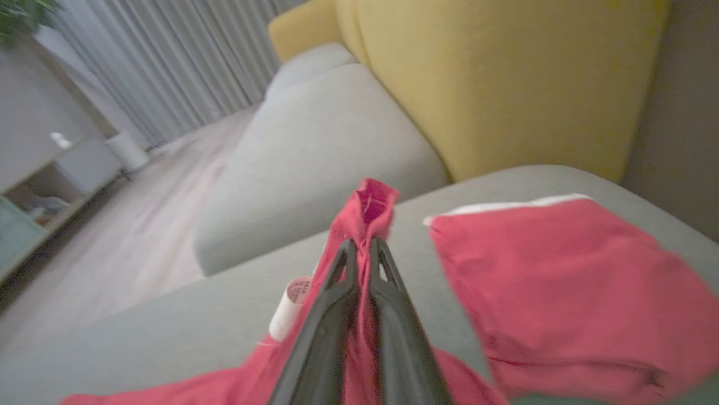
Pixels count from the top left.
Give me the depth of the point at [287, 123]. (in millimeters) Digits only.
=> 861
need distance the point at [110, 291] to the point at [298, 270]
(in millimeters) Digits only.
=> 1392
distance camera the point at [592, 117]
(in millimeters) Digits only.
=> 414
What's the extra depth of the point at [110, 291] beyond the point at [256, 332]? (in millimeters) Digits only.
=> 935
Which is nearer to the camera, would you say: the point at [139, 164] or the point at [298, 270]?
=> point at [298, 270]
